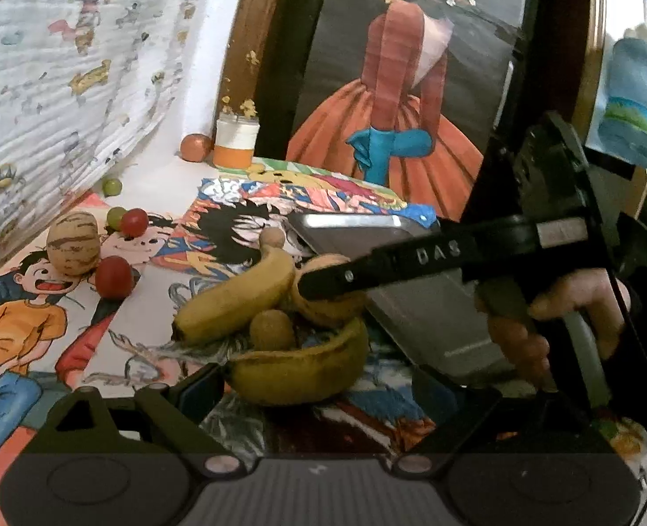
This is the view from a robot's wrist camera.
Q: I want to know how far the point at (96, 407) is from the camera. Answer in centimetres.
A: I'd say 6.7 cm.
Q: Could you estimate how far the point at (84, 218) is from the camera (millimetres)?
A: It's roughly 203 mm from the lens.
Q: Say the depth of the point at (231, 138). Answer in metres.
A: About 0.562 m.
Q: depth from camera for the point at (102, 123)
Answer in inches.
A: It's 10.9 in away.
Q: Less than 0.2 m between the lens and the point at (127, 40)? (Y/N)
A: N
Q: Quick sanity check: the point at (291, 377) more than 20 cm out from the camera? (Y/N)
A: N
